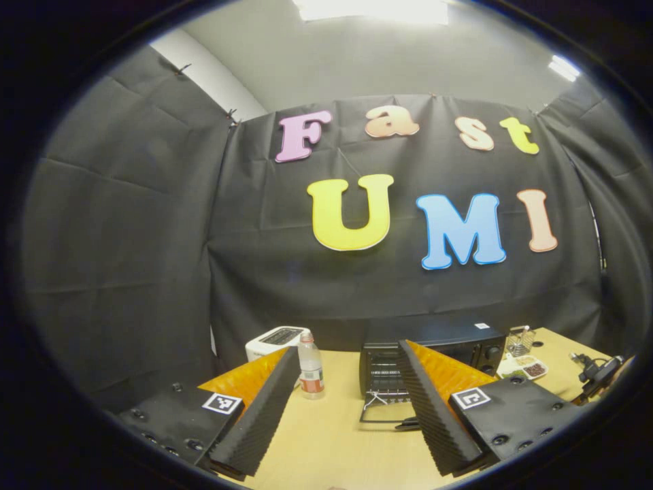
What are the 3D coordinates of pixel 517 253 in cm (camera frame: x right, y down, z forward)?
(78.6, 3.6, 63.9)

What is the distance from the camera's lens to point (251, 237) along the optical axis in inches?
36.85

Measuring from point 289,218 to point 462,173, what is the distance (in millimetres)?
799

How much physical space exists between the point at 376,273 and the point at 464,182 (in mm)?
588

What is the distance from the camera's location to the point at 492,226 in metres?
0.694

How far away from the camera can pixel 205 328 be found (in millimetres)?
781

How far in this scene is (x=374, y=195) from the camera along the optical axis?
83.9cm

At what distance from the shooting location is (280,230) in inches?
35.97

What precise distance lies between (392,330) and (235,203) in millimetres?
925

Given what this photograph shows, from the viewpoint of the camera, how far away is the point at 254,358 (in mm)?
491

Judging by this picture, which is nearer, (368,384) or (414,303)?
(368,384)

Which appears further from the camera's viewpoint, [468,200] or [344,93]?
[344,93]

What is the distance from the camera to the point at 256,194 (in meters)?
0.996

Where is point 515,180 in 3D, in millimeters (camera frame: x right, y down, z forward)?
(871, -351, 685)

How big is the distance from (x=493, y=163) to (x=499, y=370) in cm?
97.6

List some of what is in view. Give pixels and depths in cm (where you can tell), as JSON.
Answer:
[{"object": "wire holder", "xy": [520, 337]}, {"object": "white toaster", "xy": [273, 338], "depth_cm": 57.7}, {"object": "oven", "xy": [450, 337], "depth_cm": 40.9}, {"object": "lowered door", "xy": [385, 415]}, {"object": "small bottle", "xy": [311, 371], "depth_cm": 45.7}]

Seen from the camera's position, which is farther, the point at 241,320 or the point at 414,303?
the point at 241,320

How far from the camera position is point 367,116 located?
94.7 centimetres
